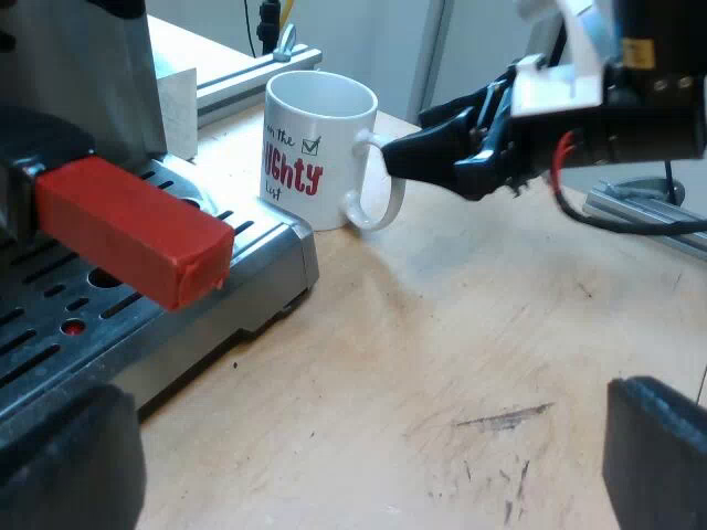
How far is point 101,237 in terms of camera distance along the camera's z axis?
0.16 metres

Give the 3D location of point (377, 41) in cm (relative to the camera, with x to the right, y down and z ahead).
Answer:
(3.1, -50.2, 140.5)

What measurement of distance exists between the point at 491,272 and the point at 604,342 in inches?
3.77

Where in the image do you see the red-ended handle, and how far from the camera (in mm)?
(133, 226), 153 mm

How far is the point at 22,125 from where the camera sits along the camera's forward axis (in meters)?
0.17

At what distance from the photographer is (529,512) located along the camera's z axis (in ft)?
1.12

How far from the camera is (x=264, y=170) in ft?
1.65

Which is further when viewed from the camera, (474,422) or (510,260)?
(510,260)

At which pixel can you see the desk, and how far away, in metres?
(475,331), 0.447 metres

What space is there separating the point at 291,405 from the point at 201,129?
33.2 cm

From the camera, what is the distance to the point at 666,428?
97 millimetres

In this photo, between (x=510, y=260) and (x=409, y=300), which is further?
(x=510, y=260)

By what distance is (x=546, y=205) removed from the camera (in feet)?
1.98

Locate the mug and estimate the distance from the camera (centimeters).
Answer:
(320, 149), 46.5 centimeters

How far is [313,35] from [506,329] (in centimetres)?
117.4

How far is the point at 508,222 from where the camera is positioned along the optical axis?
22.40 inches

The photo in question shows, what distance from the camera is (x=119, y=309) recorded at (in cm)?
33.4

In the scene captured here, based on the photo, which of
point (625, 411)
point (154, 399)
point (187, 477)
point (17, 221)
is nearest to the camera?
point (625, 411)

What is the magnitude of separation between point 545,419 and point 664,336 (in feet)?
0.46

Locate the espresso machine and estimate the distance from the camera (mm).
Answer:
[66, 77], 367 mm

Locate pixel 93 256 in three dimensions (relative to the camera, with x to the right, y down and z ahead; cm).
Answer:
(-6.4, -0.6, 16.1)
